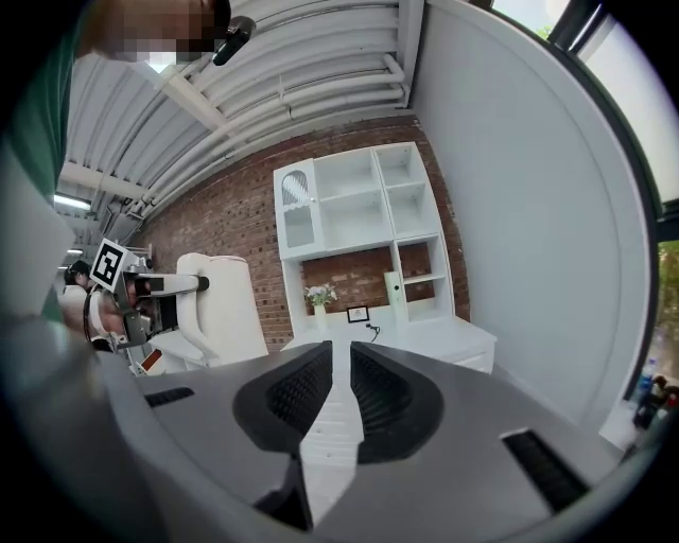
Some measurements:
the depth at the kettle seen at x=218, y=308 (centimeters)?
approximately 24.9 cm
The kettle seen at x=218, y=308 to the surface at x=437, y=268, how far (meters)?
approximately 1.095 m
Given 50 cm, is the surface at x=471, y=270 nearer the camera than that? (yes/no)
no
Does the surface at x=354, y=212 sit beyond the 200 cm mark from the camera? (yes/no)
no
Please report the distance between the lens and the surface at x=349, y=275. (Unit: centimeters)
approximately 124.6 cm
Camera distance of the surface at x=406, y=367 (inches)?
approximately 2.7 in
